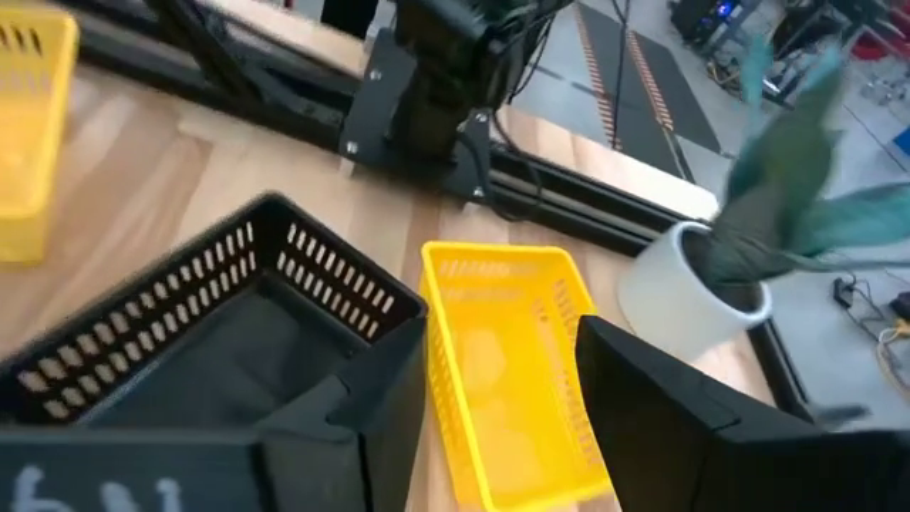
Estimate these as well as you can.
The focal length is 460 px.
How far laterally do the gripper fingers have to travel to be aligned with the potted plant at <704, 278> in m? Round it.
Answer: 0.19 m right
How far laterally do the gripper fingers have to travel to be aligned with the black basket at <213, 327> in m? Round it.
Answer: 0.14 m left
Estimate the camera's range to the black basket at <213, 327>. Use m. Round it.
Answer: About 0.25 m
How far is the potted plant at <704, 278> in front of your fingers, counting only the direction they point in m? Round it.
Answer: About 0.25 m
